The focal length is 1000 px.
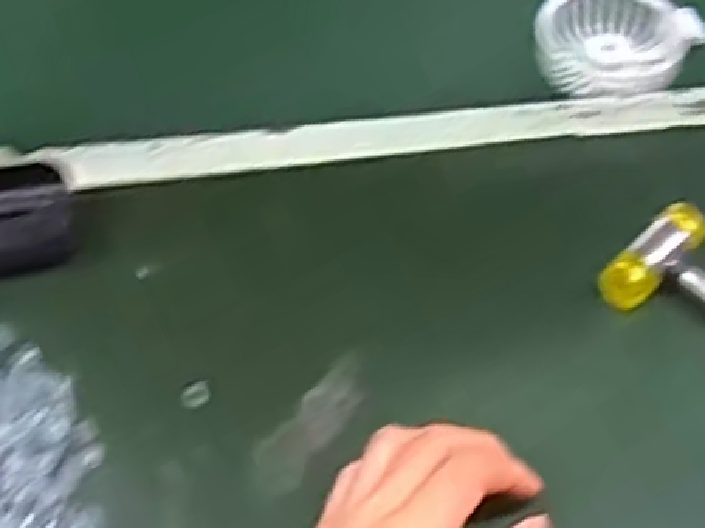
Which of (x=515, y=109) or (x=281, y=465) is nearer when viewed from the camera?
(x=281, y=465)

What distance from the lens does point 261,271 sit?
522 millimetres

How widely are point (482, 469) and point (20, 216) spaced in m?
0.270

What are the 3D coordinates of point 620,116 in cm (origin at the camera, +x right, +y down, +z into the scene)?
(15.2, -8.4, 55.3)

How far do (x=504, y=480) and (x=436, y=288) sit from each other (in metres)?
0.336

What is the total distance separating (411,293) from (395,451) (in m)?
0.326

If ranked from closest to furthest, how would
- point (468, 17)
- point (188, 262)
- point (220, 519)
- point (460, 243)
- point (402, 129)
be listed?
1. point (220, 519)
2. point (188, 262)
3. point (402, 129)
4. point (460, 243)
5. point (468, 17)

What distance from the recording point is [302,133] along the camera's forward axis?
579 mm

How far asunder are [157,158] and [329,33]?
0.787m

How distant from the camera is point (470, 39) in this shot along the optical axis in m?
1.283

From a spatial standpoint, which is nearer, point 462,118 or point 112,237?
point 112,237

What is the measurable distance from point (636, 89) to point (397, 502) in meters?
0.335

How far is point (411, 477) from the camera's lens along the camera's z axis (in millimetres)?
389

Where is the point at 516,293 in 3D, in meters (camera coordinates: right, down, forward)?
(0.120, 0.022, 0.724)

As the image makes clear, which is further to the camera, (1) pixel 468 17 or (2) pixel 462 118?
(1) pixel 468 17

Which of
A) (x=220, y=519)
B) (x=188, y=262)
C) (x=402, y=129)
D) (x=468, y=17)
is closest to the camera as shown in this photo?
(x=220, y=519)

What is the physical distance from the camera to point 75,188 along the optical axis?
524 millimetres

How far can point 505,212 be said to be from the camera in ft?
2.345

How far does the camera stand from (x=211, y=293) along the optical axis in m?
0.516

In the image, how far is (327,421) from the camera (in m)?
0.451

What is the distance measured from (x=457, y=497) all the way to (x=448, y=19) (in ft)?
3.334

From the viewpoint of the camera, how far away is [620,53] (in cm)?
61.6

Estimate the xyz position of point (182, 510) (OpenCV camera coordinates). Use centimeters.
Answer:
(-6.8, 10.1, 43.2)
